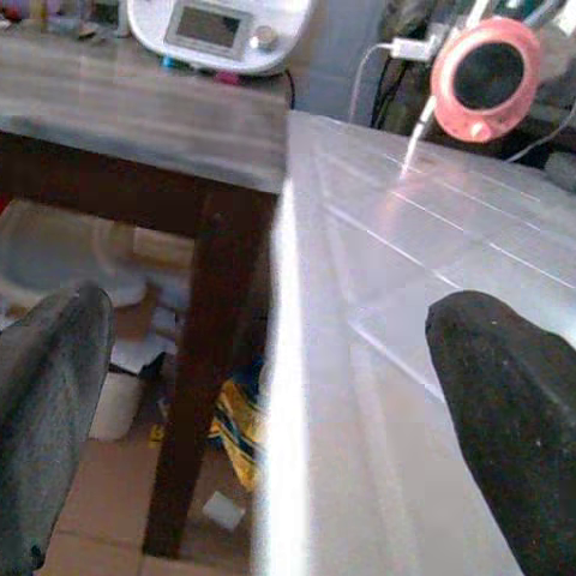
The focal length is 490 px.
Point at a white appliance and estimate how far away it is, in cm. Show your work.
Location: (241, 36)
Opposite edges: (137, 37), (299, 37)
Span in the image = 299 − 137 = 162 px
Physical span ≈ 24.8 cm
Distance = focal length × physical span ÷ span in the image = 490 × 24.8 ÷ 162 = 75.0 cm
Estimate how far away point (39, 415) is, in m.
0.067
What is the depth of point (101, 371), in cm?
9.6
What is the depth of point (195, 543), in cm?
84.1
